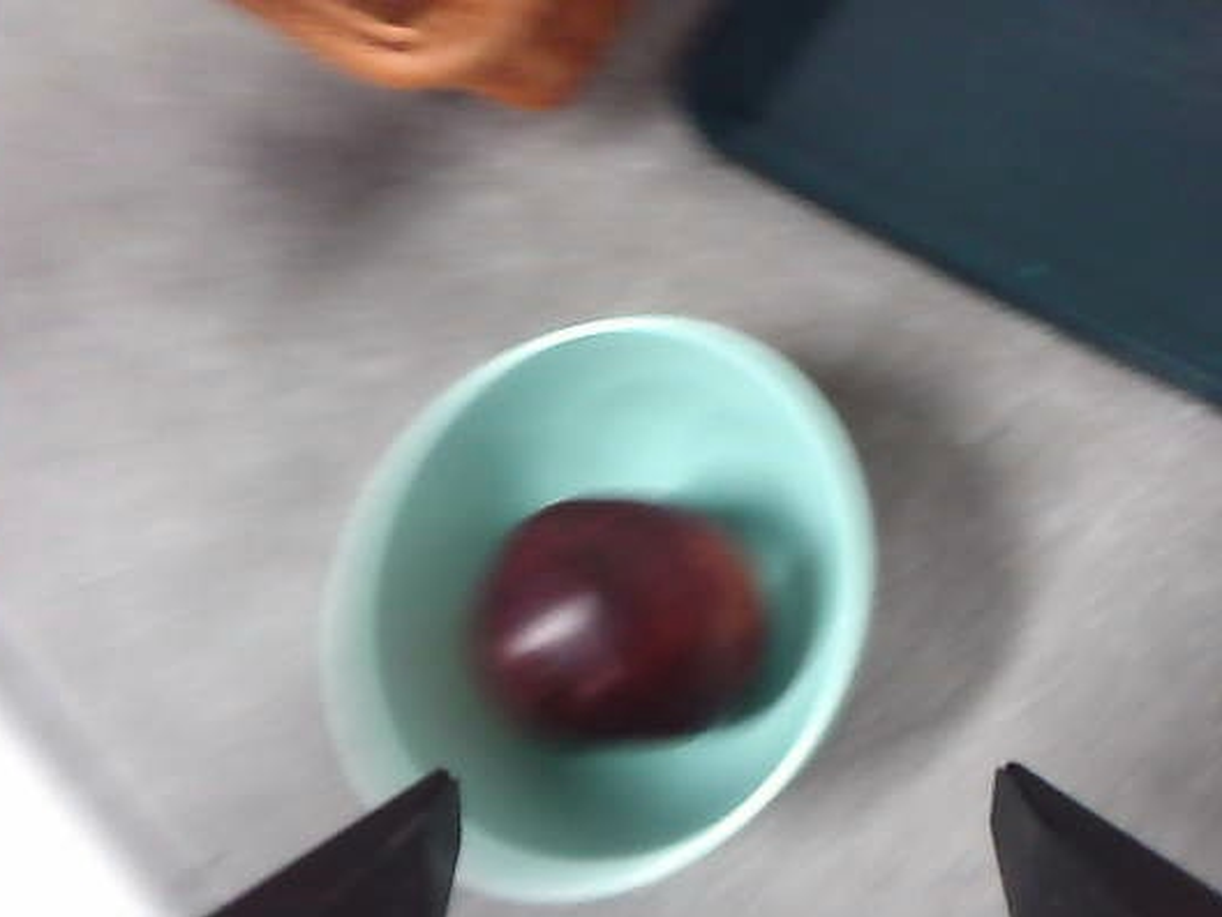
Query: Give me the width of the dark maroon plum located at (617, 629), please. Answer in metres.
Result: 0.064
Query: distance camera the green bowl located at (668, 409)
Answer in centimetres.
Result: 25.2
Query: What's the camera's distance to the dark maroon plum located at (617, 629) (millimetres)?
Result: 211
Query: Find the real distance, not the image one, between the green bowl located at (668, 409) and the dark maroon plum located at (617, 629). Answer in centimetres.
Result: 6.5
